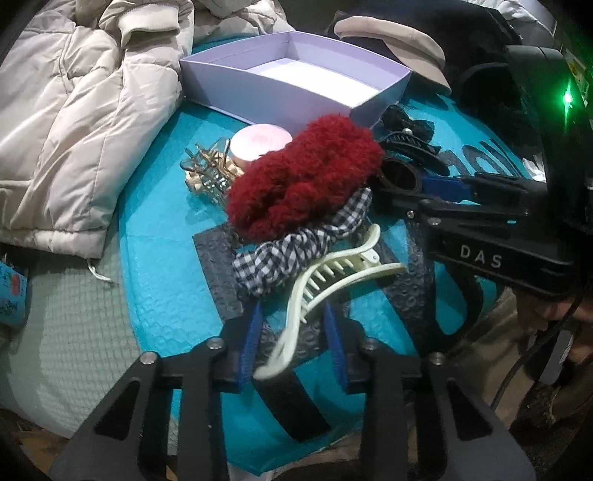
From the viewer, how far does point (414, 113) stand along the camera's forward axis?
0.885ft

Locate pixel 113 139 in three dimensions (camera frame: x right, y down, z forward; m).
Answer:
(-0.145, -0.080, 0.128)

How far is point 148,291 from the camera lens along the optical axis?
0.418 ft

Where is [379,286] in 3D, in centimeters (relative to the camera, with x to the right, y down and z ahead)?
(5.6, 3.1, 13.9)

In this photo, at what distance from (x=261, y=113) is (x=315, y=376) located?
218 mm

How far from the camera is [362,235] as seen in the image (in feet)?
0.46

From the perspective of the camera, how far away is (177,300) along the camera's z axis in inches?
4.98

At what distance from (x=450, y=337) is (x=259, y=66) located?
1.395 feet

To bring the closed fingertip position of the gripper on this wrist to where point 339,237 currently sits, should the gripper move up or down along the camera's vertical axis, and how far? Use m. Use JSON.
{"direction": "up", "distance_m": 0.036}

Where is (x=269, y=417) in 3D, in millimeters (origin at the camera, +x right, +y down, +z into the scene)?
(-14, 102, 101)

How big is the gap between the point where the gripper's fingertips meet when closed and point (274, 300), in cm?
1.1

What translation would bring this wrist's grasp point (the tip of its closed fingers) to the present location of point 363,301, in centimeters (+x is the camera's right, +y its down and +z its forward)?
(4.4, 0.4, 0.4)

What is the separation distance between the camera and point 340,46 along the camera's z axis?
0.26 metres

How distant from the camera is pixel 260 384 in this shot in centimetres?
10.9

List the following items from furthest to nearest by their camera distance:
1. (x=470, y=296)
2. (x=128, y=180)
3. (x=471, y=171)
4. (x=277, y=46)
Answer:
(x=277, y=46), (x=471, y=171), (x=128, y=180), (x=470, y=296)

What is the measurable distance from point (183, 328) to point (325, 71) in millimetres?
392

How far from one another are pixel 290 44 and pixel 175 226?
1.258 ft

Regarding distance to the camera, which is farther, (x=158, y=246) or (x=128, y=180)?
(x=128, y=180)

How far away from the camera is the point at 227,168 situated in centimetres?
15.1

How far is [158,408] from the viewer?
4.8 centimetres

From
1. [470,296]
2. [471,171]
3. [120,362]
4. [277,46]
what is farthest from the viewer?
[277,46]

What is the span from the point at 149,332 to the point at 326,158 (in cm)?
14.7

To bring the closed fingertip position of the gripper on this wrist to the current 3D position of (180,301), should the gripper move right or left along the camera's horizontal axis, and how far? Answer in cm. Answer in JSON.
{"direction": "left", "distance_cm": 7.0}

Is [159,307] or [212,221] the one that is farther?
[212,221]

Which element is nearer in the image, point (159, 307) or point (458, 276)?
point (159, 307)

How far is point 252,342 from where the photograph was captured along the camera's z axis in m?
0.09

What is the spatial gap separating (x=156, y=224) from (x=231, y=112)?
145 millimetres
